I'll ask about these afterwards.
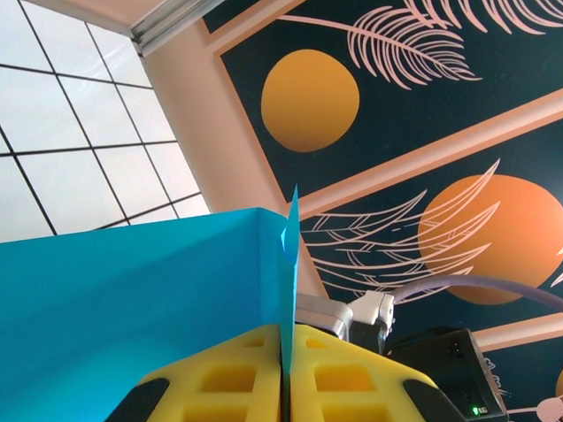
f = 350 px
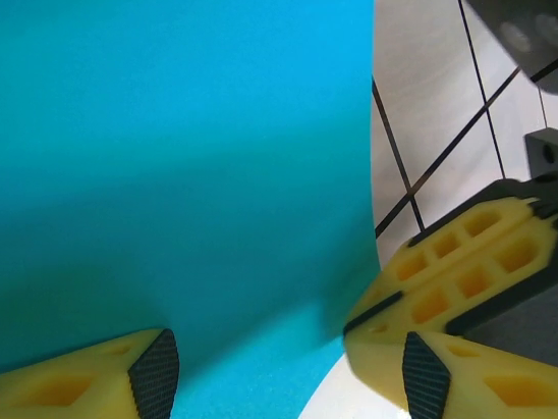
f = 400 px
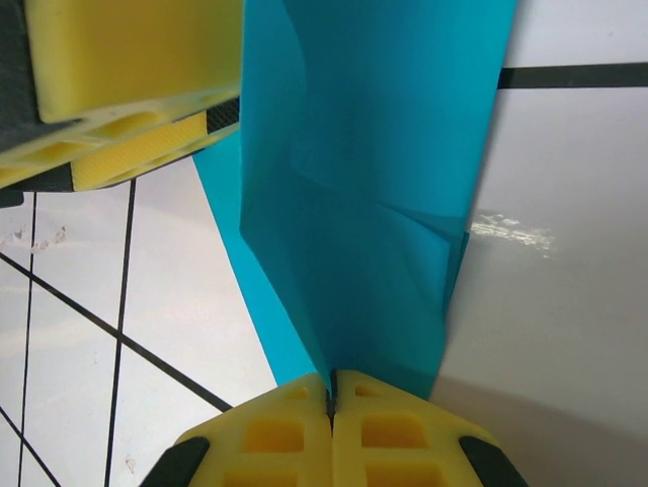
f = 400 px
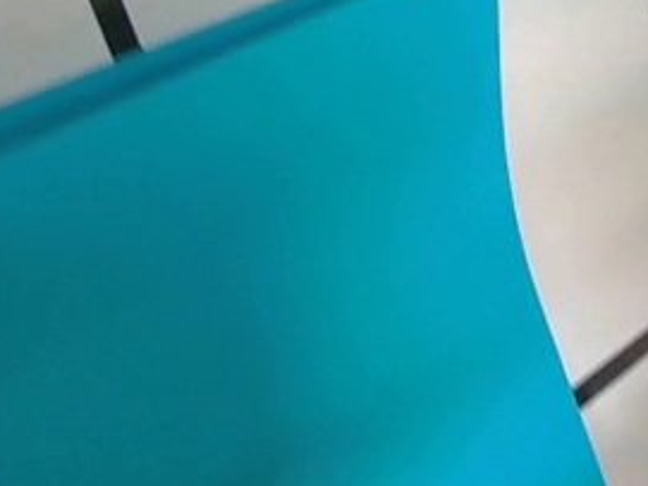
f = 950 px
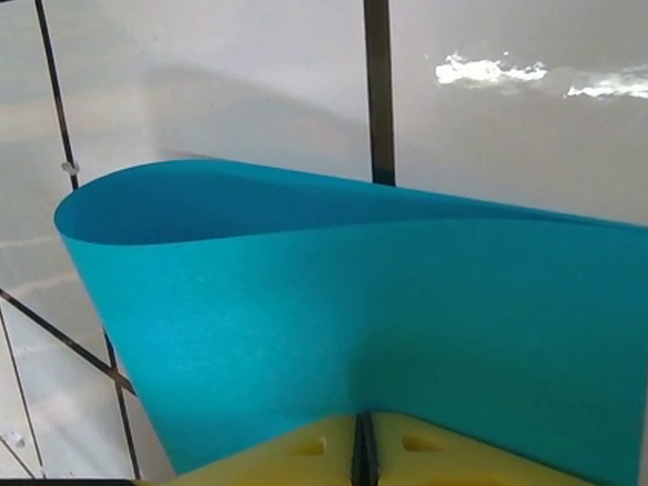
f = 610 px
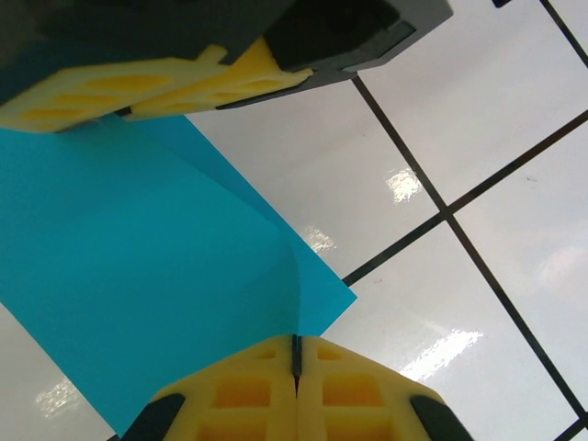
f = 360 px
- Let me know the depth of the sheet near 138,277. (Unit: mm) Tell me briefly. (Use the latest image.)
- It's 131 millimeters away.
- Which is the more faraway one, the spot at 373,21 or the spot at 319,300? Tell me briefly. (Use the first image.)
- The spot at 373,21, it's more distant.
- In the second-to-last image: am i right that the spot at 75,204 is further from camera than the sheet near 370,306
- yes
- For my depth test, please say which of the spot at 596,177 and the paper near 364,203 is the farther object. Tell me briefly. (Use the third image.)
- I think the paper near 364,203.
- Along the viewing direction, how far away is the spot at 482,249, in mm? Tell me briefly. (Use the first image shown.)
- 600 millimeters from the camera.
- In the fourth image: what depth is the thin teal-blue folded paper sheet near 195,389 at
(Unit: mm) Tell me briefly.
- Approximately 109 millimeters.
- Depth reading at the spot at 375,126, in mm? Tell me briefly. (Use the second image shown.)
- About 159 millimeters from the camera.
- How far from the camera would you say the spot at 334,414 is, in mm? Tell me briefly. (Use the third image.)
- I'd estimate 70 millimeters.
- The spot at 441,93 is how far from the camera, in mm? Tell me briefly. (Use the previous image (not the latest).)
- Roughly 68 millimeters from the viewpoint.
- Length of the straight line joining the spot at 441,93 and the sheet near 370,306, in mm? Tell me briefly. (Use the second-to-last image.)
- Close to 30 millimeters.
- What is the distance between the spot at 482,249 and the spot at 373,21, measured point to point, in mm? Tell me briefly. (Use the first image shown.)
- They're about 427 millimeters apart.
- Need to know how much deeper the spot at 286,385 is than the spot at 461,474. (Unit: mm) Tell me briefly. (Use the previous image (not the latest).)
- 26 millimeters behind.
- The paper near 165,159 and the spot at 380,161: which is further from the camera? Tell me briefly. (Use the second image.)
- That's the spot at 380,161.
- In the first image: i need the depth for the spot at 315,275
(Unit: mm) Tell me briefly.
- About 705 millimeters from the camera.
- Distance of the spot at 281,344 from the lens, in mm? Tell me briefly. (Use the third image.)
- That's 114 millimeters.
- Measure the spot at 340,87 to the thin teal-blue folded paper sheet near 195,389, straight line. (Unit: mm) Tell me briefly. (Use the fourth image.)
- It comes to 43 millimeters.
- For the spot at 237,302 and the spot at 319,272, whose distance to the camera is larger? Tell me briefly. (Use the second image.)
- That's the spot at 319,272.
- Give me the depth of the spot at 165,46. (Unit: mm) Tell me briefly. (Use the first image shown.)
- About 685 millimeters.
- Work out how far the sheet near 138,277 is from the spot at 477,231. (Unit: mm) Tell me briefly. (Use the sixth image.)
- That's roughly 136 millimeters.
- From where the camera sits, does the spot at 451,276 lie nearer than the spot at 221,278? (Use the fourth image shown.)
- no
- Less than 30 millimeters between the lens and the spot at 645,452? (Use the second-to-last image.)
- no
